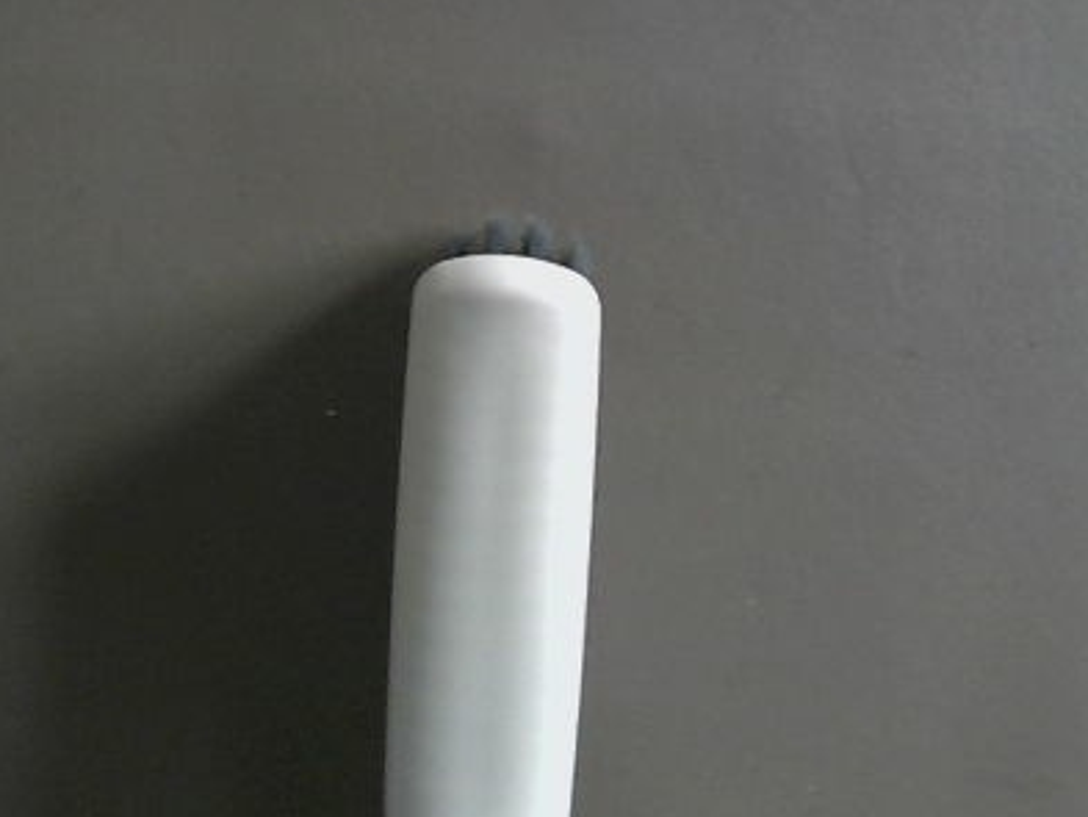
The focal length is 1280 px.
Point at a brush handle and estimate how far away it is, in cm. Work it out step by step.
Position in the image: (505, 325)
Endpoints: (393, 576), (584, 587)
Apparent size = √((584 - 393)² + (587 - 576)²) = 191 px
Real size ≈ 4.1 cm
Distance = focal length · real size / apparent size = 1280 · 4.1 / 191 = 27.5 cm
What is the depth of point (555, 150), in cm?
31.4
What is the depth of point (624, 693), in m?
0.320
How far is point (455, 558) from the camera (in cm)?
26.5
